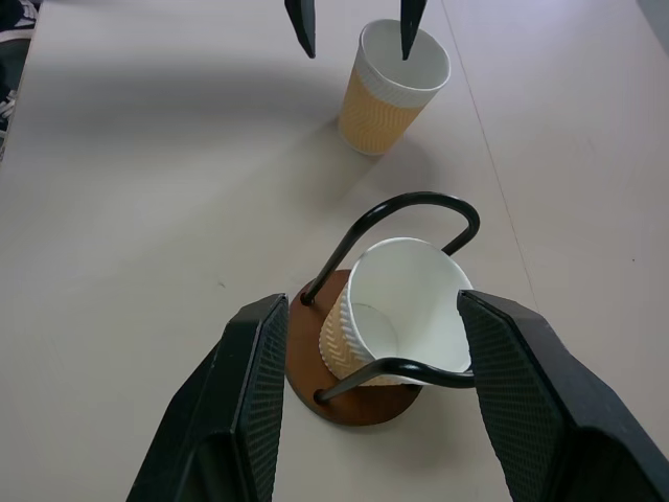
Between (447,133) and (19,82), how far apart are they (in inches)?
15.38

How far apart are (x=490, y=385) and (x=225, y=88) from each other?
34.2cm

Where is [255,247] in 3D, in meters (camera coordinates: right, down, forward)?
(-0.053, -0.003, 0.298)

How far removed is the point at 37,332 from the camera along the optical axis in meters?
0.23

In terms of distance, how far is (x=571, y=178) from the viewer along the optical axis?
44.5 cm

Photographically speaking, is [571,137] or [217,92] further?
[571,137]

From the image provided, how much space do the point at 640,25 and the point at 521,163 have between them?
1.496ft

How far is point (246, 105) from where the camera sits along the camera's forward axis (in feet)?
1.16

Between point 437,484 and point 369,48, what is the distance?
314 mm

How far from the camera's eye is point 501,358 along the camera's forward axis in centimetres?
8.0

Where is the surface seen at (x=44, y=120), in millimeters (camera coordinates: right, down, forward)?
(-211, -97, 301)

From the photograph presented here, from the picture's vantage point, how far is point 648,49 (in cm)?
62.3

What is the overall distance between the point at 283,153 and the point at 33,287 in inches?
7.84

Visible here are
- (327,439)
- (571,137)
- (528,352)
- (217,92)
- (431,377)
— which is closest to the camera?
(528,352)

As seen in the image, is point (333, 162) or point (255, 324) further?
point (333, 162)

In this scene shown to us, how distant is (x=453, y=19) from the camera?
50.4cm

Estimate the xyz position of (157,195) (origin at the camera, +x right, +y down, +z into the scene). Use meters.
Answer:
(-0.124, -0.040, 0.295)

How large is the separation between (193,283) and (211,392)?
21.9 centimetres

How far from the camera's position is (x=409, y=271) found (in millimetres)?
240

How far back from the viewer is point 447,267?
221 millimetres

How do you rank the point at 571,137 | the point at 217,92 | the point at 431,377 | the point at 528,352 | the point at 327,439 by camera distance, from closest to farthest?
the point at 528,352
the point at 431,377
the point at 327,439
the point at 217,92
the point at 571,137

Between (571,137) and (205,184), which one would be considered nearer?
(205,184)

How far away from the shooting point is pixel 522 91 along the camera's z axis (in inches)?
18.98
